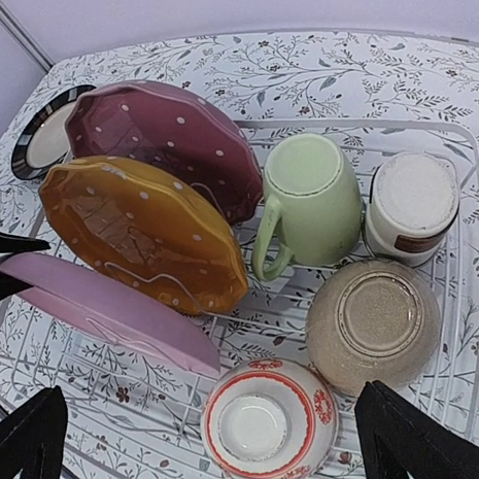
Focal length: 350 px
1. how much do we translate the arm in the plane perpendicular to the gripper's axis to target the maroon dotted plate at (150, 123)
Measure in cm. No need to be exact. Just the number. Use signs: + is right and up.
-5, +5
2. Which way should I jog the tool to line it up with the tan bowl at (373, 327), left or right?
right
3. What's the left-right, up-down, front-back correction to get the jaws on the pale green cup in cm? No need to be exact. Just the number. Positive means right and up and forward.
+7, +1, +15
4. What lateral offset do the fingertips have to make up to be aligned with the orange plate at (133, 220) in cm? No need to be exact. Just the number. Positive means right.
-6
5. Estimate the distance between the camera and the tan bowl at (373, 327). Measure in cm. No need to be exact. Just the number.
21
